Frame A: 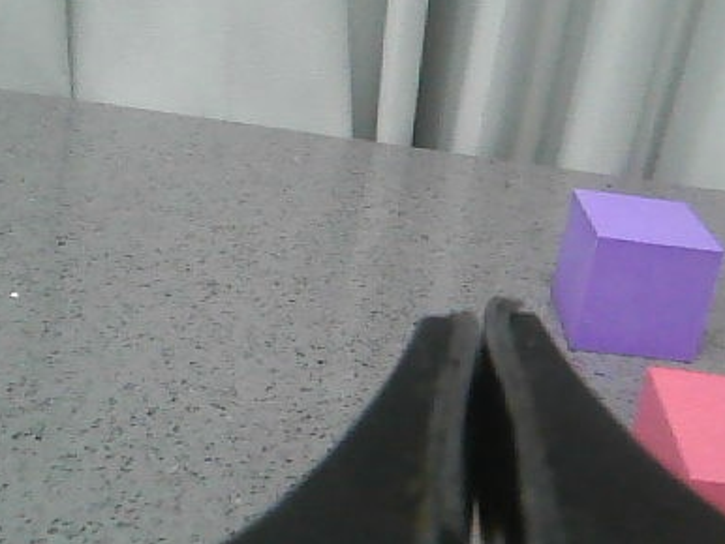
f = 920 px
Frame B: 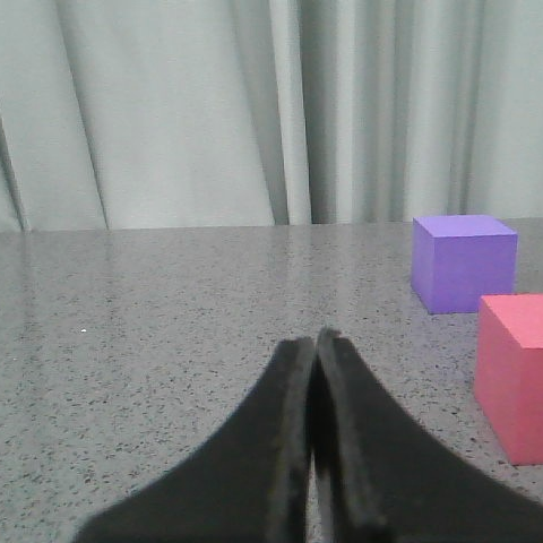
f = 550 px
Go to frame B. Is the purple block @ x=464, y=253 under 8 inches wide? yes
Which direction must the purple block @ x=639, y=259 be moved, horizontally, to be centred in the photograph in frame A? left
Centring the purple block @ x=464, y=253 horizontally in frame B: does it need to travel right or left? left
